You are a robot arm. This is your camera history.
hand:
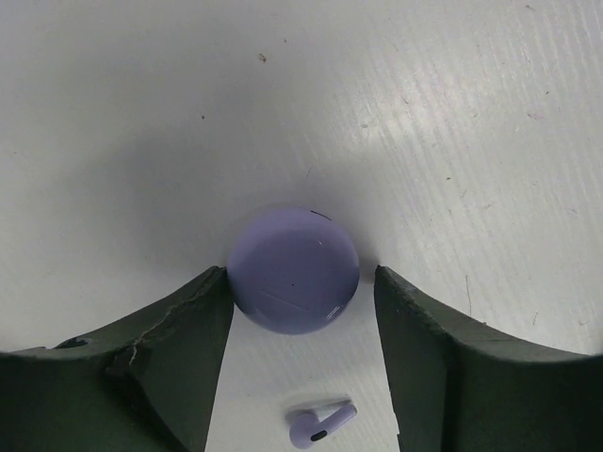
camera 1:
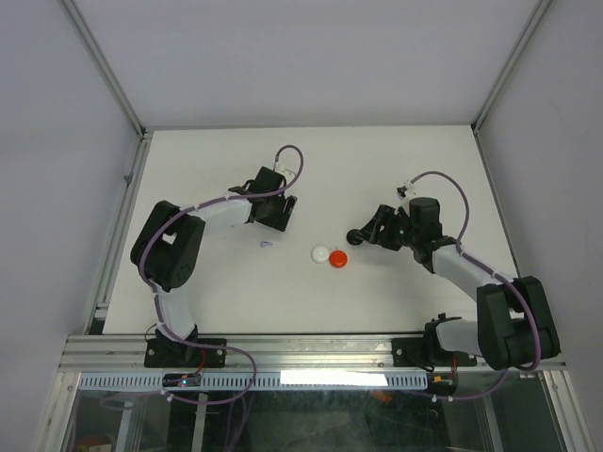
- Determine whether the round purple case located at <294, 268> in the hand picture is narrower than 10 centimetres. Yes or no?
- Yes.
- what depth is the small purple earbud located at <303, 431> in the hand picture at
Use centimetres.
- The small purple earbud located at <303, 431> in the hand picture sits about 16.4 centimetres away.
